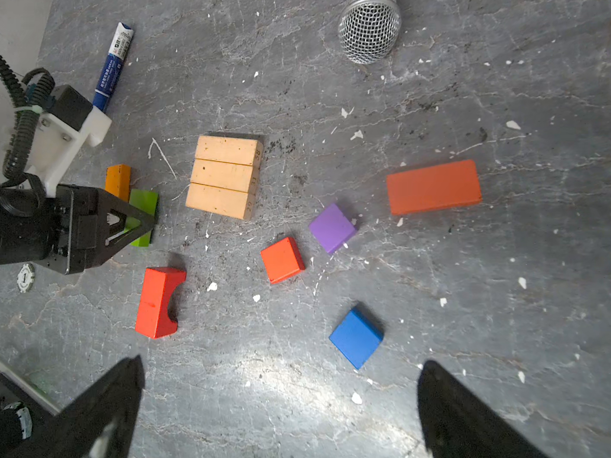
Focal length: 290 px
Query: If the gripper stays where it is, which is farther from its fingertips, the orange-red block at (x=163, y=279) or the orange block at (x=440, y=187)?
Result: orange-red block
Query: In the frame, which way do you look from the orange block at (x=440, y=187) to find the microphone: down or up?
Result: up
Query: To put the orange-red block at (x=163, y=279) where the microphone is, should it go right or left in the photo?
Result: right
